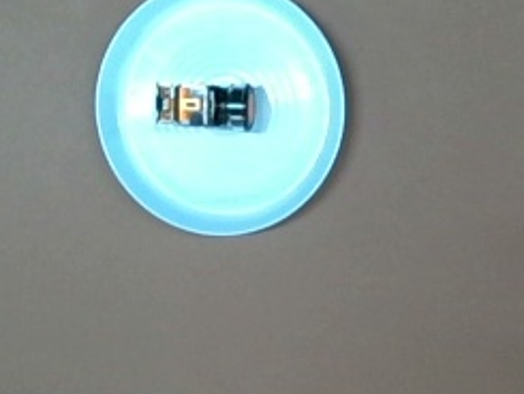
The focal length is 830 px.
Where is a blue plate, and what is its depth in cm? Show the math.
Pixel: (212, 28)
Edges: (97, 107), (343, 107)
Apparent span = 343 − 97 = 246 px
Physical span ≈ 18.2 cm
Distance from the camera = focal length × physical span ÷ apparent span = 830 × 18.2 ÷ 246 = 61.4 cm
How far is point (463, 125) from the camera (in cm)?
60.8
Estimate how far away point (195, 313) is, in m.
0.647
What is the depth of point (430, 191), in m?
0.618
